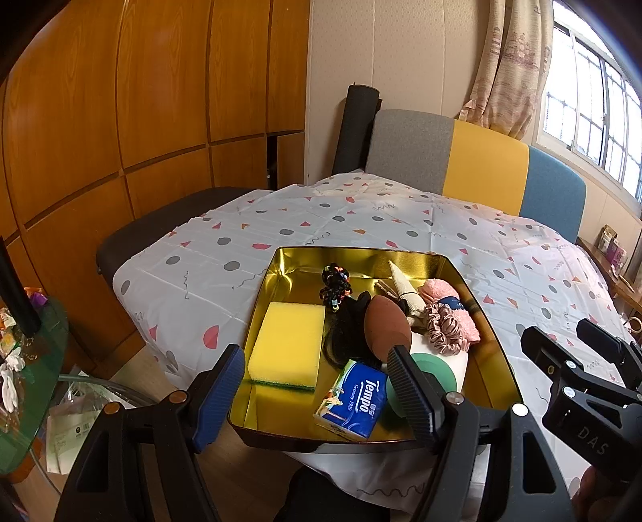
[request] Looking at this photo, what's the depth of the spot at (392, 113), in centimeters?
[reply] 94.2 centimeters
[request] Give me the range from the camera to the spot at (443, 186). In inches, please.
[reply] 36.4 inches
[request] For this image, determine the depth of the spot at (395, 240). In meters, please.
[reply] 0.504 meters
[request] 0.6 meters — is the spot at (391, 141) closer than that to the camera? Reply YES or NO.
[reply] NO
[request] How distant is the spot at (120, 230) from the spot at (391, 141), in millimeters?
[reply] 1134 millimeters
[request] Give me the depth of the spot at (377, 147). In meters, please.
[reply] 1.012 meters
